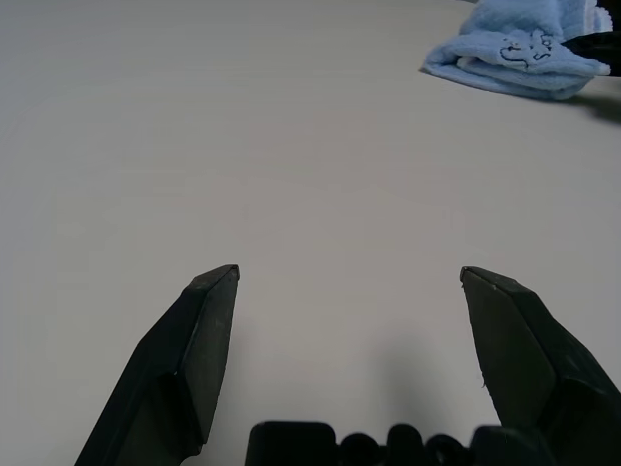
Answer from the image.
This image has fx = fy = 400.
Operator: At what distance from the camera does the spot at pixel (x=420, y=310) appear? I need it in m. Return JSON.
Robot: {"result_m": 0.193}
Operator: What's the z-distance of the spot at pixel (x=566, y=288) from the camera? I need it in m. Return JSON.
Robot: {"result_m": 0.209}
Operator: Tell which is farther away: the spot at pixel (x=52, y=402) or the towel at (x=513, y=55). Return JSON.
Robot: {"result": "towel at (x=513, y=55)"}
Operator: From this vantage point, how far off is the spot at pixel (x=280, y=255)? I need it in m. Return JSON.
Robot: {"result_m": 0.215}
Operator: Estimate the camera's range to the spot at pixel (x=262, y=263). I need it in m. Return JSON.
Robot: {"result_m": 0.210}
